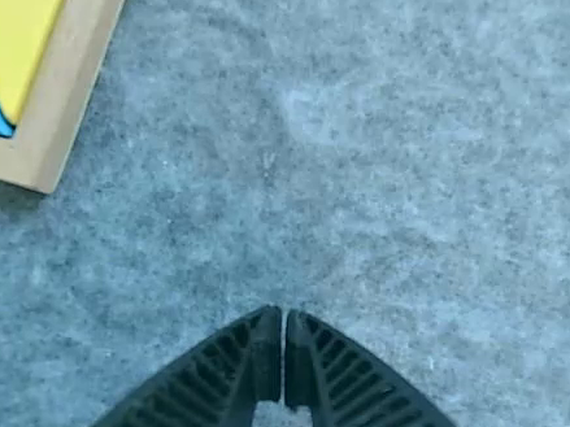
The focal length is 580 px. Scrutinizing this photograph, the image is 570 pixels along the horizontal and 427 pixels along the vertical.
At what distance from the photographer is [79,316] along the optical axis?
0.456 ft

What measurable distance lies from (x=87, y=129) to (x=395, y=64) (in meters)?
0.076

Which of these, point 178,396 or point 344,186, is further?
point 344,186

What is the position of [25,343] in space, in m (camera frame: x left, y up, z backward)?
(0.059, -0.030, -0.139)

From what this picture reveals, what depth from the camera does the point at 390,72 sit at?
14.1cm

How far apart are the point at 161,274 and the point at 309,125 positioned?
0.163ft

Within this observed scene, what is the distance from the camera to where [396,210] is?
0.137 meters

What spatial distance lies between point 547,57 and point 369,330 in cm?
7.9

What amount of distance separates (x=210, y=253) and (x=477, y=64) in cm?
7.9

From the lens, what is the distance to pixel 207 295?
0.137 meters

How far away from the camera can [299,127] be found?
0.141 m

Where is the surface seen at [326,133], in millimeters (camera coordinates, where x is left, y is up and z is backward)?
(-10, 19, -140)

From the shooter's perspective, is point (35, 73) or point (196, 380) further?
point (35, 73)

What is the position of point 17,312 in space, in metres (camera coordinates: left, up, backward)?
(0.062, -0.023, -0.140)

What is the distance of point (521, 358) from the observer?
0.428ft

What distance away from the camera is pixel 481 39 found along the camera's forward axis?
14.1 cm

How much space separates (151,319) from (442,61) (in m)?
0.093

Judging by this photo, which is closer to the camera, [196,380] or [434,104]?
[196,380]

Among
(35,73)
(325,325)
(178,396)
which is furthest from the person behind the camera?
(35,73)

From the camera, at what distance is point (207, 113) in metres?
0.143

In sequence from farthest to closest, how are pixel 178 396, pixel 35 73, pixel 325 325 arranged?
pixel 35 73, pixel 325 325, pixel 178 396

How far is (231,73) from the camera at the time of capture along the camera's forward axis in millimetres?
144
